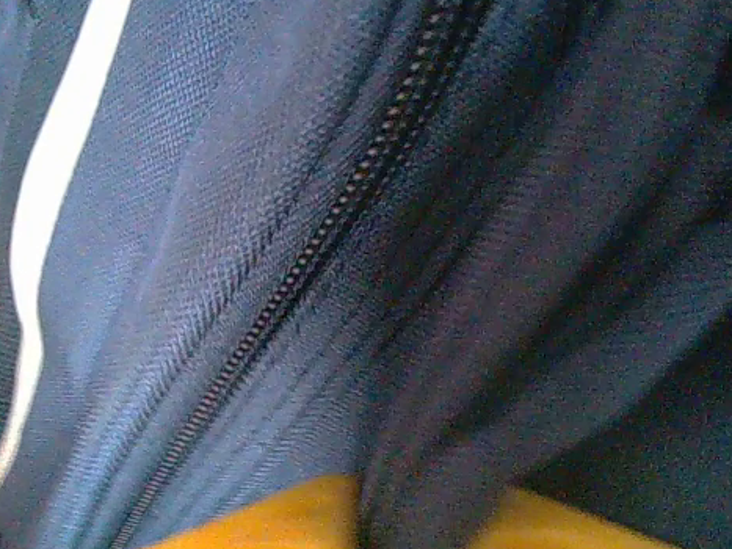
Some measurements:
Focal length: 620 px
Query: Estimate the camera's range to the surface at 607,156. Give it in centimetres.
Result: 7.2 centimetres
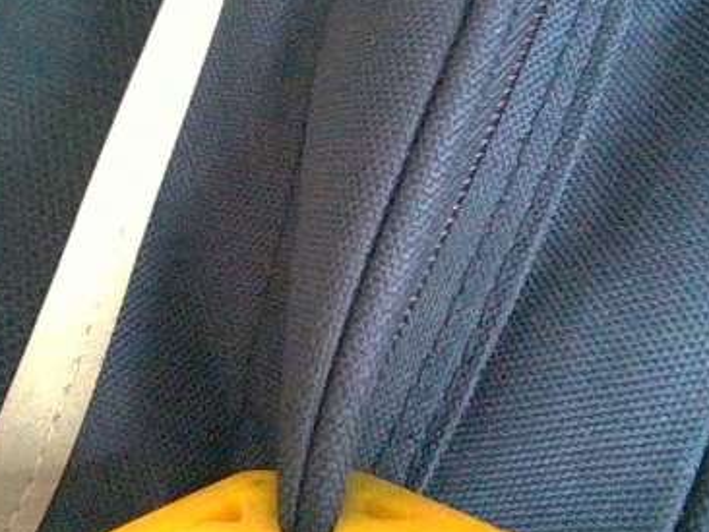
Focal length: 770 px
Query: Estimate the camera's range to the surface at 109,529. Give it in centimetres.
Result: 10.6 centimetres
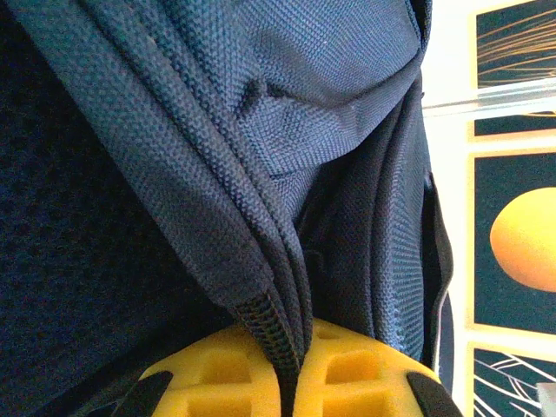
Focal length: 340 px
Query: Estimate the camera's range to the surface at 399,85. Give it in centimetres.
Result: 11.3 centimetres
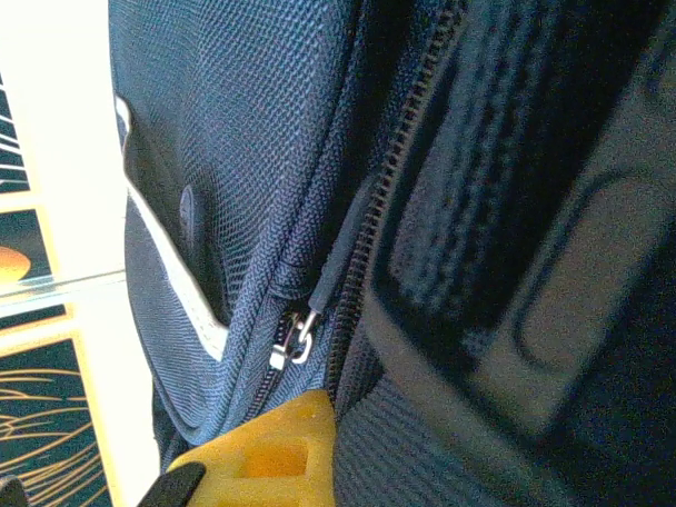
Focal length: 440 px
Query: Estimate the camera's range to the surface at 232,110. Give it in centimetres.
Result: 10.8 centimetres
